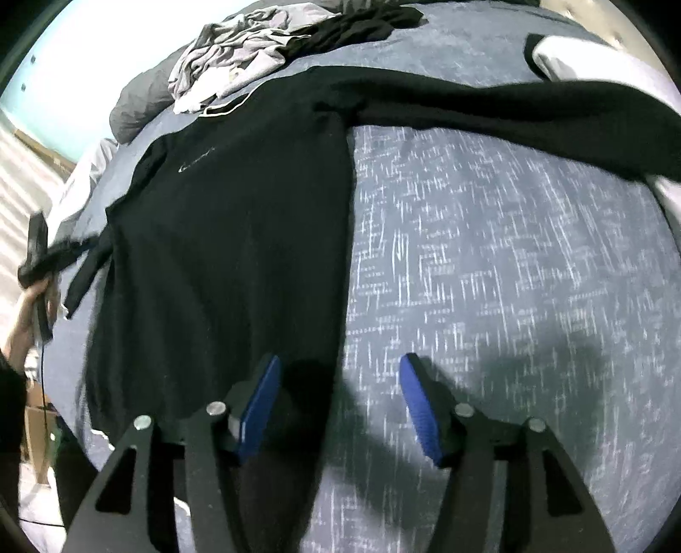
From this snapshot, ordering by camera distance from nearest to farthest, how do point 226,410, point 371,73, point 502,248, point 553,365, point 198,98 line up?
point 226,410 < point 553,365 < point 502,248 < point 371,73 < point 198,98

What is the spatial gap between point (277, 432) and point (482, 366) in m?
0.117

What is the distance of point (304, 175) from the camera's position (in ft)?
0.691

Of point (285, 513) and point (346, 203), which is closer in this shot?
point (285, 513)

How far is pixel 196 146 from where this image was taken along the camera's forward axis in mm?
333

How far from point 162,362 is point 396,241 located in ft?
0.720

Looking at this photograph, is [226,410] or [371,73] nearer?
[226,410]

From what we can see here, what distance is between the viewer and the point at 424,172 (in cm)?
17.7

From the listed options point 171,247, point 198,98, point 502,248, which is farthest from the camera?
point 198,98

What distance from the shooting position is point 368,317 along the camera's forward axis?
0.149m

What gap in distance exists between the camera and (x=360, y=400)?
130 mm

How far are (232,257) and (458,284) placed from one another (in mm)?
173

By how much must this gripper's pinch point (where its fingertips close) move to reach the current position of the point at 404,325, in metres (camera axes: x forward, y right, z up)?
(0.009, 0.034, 0.018)

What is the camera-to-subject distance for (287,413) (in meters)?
0.136

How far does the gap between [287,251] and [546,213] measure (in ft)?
0.602

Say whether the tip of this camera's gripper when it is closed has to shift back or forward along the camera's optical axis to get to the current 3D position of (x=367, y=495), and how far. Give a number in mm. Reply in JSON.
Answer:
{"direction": "back", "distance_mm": 25}

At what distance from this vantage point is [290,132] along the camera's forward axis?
23.6 cm

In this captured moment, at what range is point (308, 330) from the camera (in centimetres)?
15.7

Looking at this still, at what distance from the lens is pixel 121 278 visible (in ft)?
0.900

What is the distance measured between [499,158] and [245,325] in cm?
22.8

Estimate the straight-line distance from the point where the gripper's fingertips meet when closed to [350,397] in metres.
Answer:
0.022

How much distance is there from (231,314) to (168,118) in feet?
2.846

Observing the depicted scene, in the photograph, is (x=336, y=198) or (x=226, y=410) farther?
(x=336, y=198)

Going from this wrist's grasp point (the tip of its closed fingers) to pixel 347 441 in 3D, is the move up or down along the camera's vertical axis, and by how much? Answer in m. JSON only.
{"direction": "down", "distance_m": 0.043}

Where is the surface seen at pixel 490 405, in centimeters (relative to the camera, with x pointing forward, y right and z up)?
(10.2, 7.2, -5.4)

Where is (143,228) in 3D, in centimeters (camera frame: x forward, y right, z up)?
(30.3, -29.5, 9.5)

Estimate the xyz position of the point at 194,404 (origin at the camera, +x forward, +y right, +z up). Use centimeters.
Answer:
(16.4, -11.1, -8.6)
